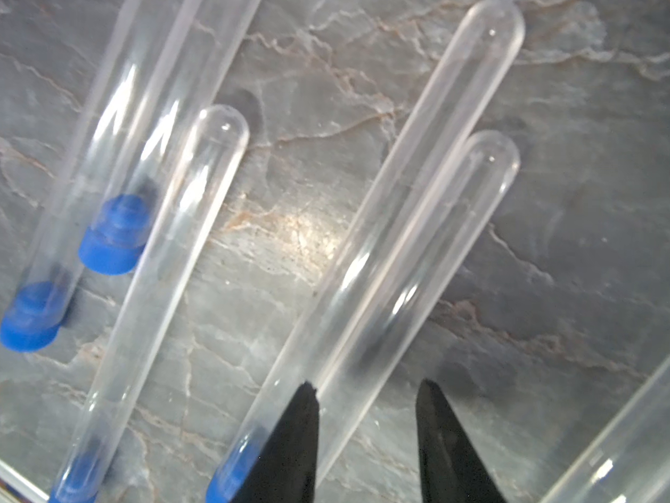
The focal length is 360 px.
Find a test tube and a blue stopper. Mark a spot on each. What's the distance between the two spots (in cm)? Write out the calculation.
Test tube: pixel (218, 135), depth ≈ 10.1 cm
Blue stopper: pixel (111, 248), depth ≈ 10.4 cm
Gap across the image ≈ 4.4 cm
Depth gap = 10.4 - 10.1 = 0.3 cm
Straight-line distance = sqrt(gap across the image^2 + depth gap^2) = sqrt(4.4^2 + 0.3^2) = 4.4 cm
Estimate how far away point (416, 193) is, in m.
0.094
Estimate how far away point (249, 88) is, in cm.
9.8
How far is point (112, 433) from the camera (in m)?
0.132
